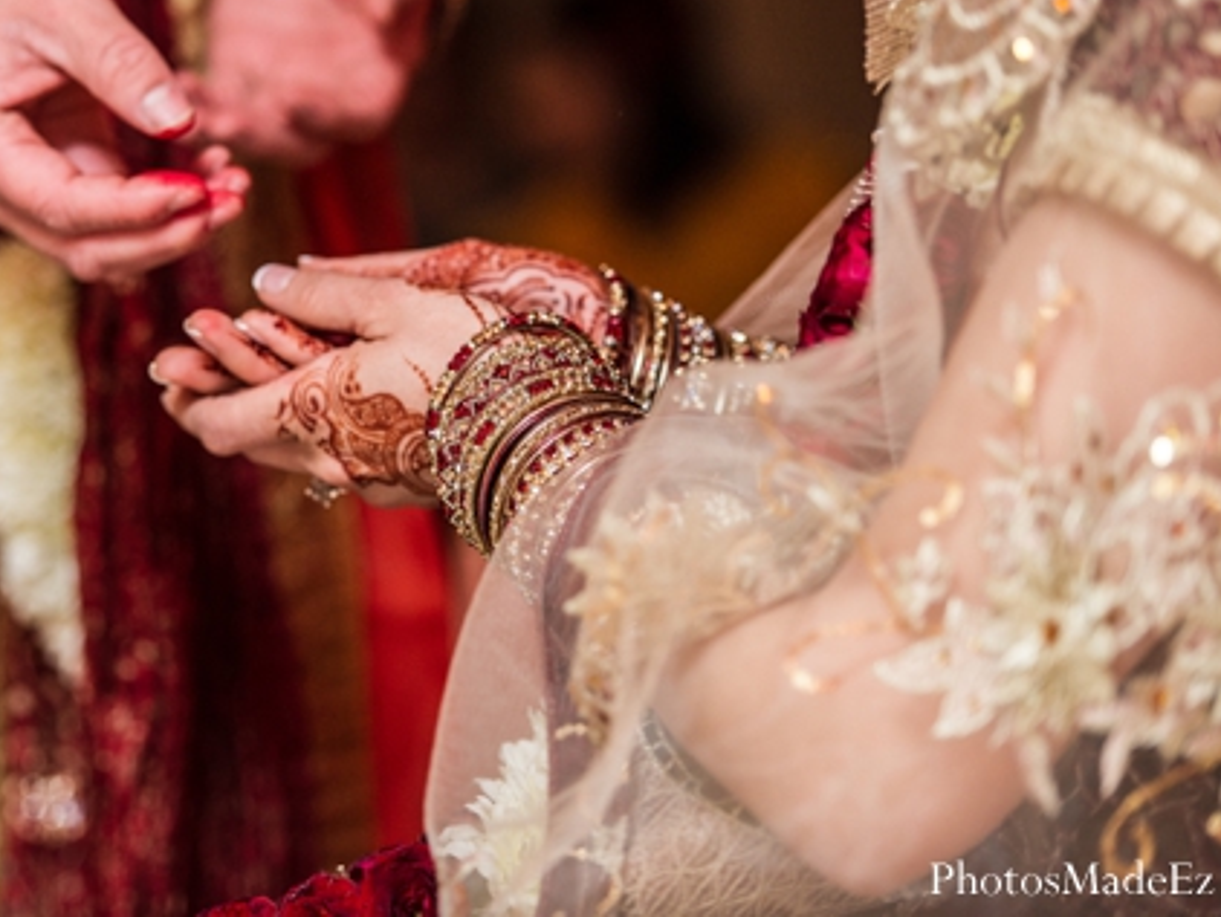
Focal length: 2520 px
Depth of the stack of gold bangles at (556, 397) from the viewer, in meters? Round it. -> around 0.89 meters
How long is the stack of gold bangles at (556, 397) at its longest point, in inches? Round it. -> around 4 inches
